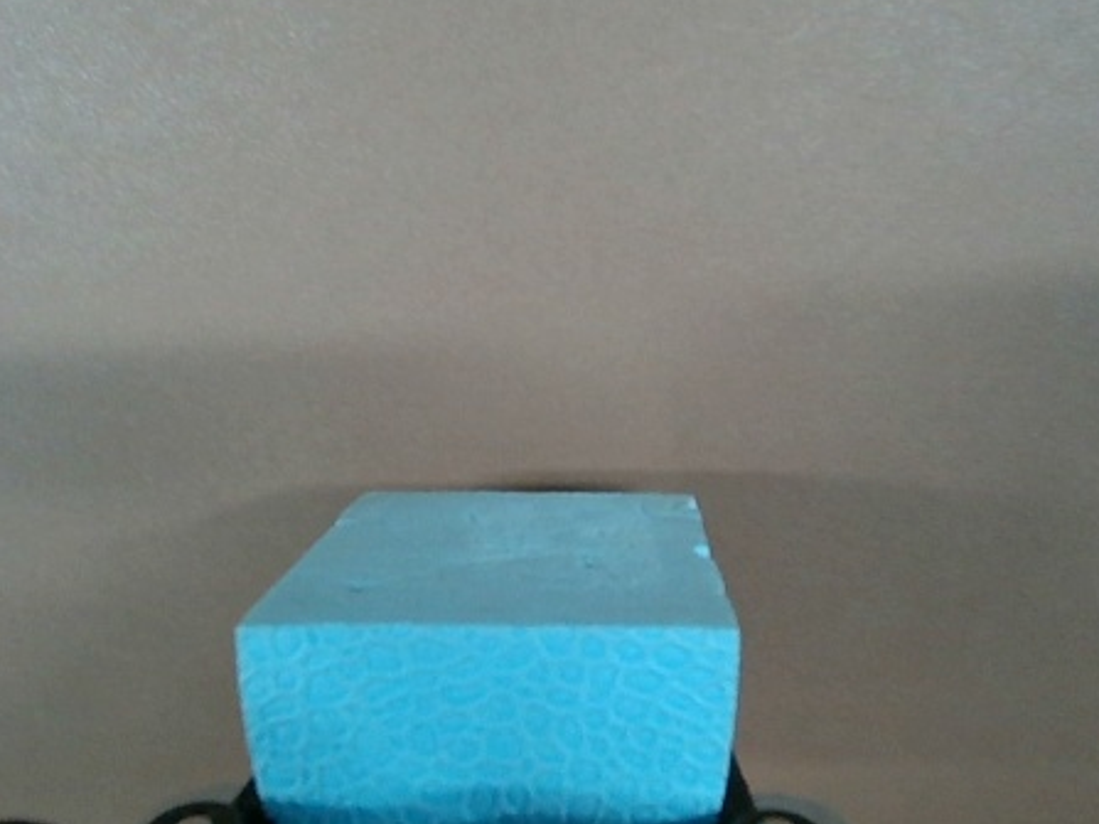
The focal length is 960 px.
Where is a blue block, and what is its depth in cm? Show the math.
Location: (492, 677)
Opposite edges: (249, 741), (731, 741)
Size in pixels = 731 − 249 = 482 px
Actual size ≈ 5.9 cm
Distance from the camera = focal length × actual size ÷ size in pixels = 960 × 5.9 ÷ 482 = 11.8 cm
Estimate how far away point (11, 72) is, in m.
0.186
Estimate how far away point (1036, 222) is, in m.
0.185
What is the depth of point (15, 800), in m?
0.222
